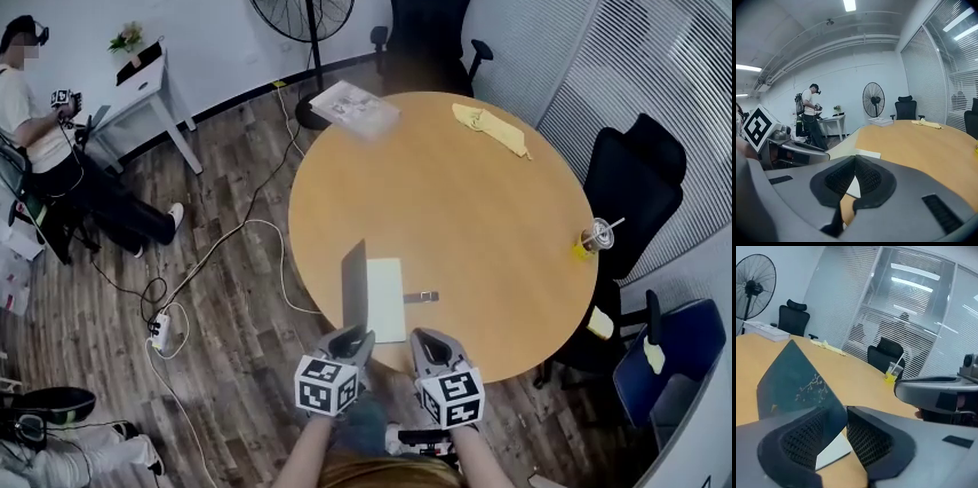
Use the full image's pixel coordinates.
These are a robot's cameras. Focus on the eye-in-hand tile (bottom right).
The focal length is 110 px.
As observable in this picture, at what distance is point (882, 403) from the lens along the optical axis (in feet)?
1.484

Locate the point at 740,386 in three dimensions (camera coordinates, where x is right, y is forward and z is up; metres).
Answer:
(-0.261, 0.175, -0.057)

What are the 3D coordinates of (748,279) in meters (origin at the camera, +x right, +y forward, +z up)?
(-1.159, 0.658, 0.950)

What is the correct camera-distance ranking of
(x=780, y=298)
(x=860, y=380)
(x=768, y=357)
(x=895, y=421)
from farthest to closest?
1. (x=780, y=298)
2. (x=860, y=380)
3. (x=768, y=357)
4. (x=895, y=421)

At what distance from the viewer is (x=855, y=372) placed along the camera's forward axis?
0.646 meters

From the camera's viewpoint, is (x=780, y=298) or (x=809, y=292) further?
(x=809, y=292)

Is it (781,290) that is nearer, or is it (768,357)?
(768,357)

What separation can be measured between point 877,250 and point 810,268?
122.2cm

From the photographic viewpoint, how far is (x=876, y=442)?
76 millimetres

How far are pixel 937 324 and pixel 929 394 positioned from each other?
59.06 inches

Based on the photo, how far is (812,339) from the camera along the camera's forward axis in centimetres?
149.2

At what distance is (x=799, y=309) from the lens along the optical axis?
1513mm

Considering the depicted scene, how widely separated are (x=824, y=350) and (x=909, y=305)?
1.209 metres

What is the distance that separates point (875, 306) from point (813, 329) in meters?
1.046

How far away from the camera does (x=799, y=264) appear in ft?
4.233

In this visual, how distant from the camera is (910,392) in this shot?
0.140m

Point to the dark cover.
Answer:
(794,381)

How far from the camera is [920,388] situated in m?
0.132
